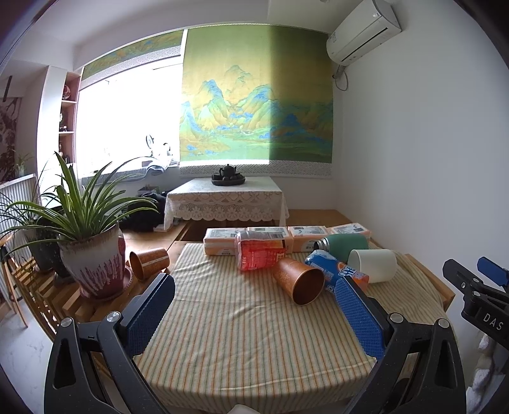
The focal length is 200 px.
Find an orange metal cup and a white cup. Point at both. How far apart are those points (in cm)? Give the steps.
Orange metal cup: pixel (301, 291), depth ≈ 34.7 cm
White cup: pixel (377, 263), depth ≈ 33.5 cm
Offset in the image plane ≈ 16.7 cm
Depth offset = 34.7 - 33.5 = 1.2 cm
Total distance = √(offset in the image plane² + depth offset²) = √(16.7² + 1.2²) = 16.7 cm
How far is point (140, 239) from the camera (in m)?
1.220
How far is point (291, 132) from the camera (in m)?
1.691
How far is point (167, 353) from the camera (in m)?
0.210
